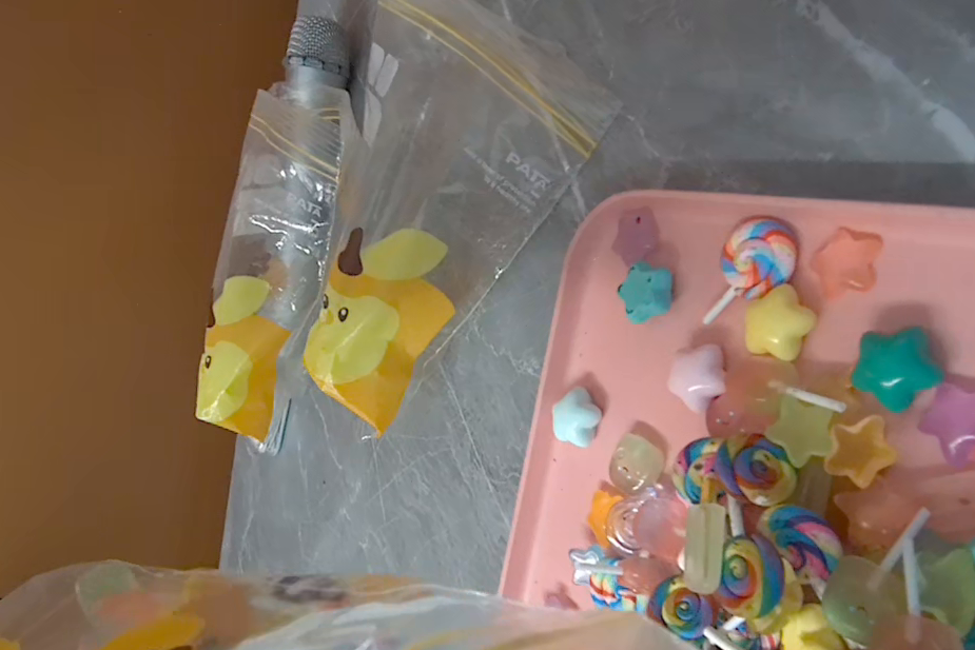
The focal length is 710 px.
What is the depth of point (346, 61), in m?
0.504
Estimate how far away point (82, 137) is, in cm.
57.8
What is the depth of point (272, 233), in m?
0.413
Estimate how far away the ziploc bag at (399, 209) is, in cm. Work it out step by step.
Physical size ~ 19.4 cm
Edges: (305, 366), (510, 25)
Size in the image = sqrt((510 - 305)**2 + (366 - 25)**2) = 398 px
Distance from the camera = focal length * physical size / size in the image = 710 * 19.4 / 398 = 34.6 cm
